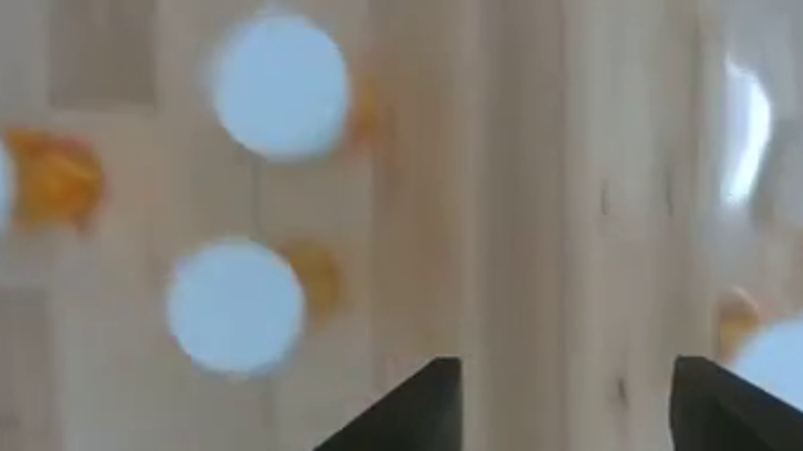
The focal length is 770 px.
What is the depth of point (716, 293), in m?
0.31
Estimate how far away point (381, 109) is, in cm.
30.9
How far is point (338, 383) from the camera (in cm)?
31.9
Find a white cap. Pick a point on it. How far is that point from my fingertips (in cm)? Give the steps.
Where the fingertips would meet: pixel (571, 385), depth ≈ 10.9 cm
White cap: pixel (234, 286), depth ≈ 25.0 cm
Ahead = object depth - fingertip depth = 25.0 - 10.9 = 14.1 cm
Right of the fingertips ≈ -9.6 cm
Down from the fingertips ≈ -0.8 cm
Distance = √(ahead² + right² + down²) = √(14.1² + (-9.6)² + (-0.8)²) = 17.1 cm
